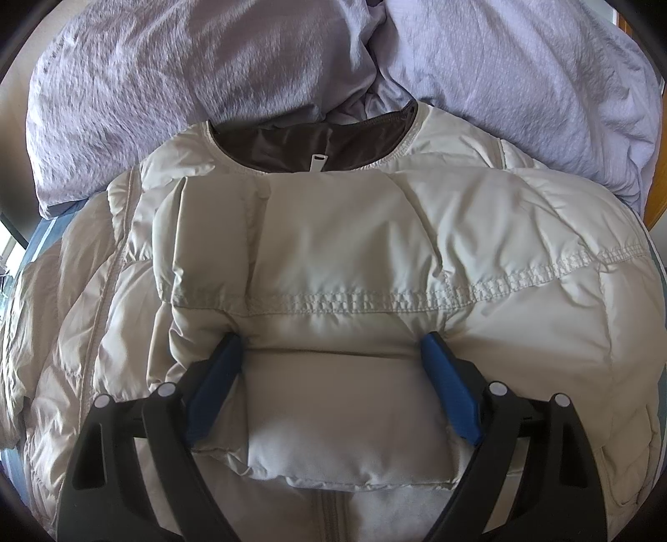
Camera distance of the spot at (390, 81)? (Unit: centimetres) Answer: The camera is 20.5 centimetres from the spot at (390, 81).
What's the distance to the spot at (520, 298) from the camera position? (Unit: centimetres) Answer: The camera is 9.5 centimetres from the spot at (520, 298).
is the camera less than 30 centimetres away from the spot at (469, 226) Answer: yep
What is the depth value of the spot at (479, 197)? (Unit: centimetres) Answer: 11.4 centimetres or so.
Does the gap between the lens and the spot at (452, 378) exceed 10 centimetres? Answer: nope
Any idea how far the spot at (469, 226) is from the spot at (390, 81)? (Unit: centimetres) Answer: The distance is about 19.9 centimetres.
